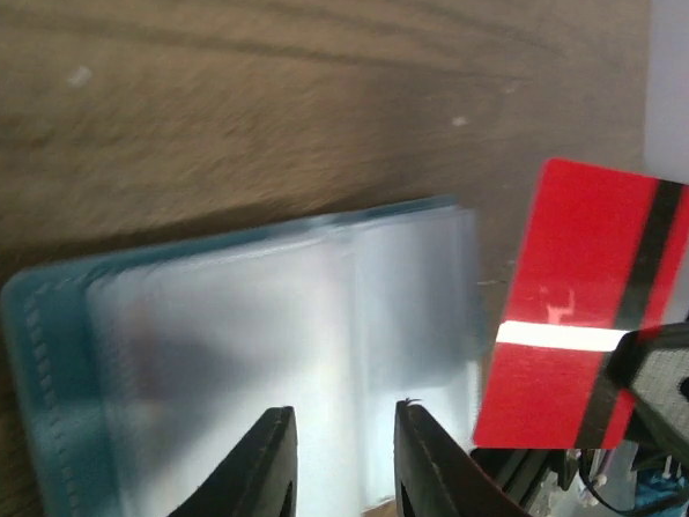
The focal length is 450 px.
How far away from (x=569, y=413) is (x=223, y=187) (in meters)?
0.120

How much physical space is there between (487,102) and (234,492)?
0.208 m

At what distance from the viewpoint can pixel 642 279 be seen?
13.0 centimetres

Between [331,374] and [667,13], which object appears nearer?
[331,374]

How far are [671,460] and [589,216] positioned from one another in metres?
0.734

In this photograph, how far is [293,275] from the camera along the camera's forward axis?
11.6cm

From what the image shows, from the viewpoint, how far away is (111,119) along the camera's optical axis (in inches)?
3.56

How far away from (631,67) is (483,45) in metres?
0.351

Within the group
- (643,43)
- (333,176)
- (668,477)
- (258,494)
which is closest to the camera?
(258,494)

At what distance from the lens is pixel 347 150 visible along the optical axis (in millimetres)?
144

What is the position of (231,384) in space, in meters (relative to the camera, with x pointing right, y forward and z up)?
(-0.026, 0.103, -0.029)

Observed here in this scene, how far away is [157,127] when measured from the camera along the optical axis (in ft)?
0.320

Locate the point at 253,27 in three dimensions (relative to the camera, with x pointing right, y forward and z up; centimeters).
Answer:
(-2.3, 11.5, 5.8)

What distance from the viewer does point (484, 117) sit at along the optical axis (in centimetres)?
21.7

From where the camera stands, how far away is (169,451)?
0.305ft

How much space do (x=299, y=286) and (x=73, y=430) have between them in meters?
0.058

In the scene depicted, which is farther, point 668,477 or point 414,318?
point 668,477

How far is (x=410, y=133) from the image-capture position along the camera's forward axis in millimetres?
170

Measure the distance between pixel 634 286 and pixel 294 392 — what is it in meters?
0.102

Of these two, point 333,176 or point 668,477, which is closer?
point 333,176

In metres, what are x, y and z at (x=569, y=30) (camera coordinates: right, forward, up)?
(0.150, 0.303, 0.152)

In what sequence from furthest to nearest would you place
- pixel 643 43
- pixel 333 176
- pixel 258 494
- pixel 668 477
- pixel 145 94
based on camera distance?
pixel 668 477 > pixel 643 43 > pixel 333 176 > pixel 145 94 > pixel 258 494

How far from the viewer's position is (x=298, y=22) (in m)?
0.126
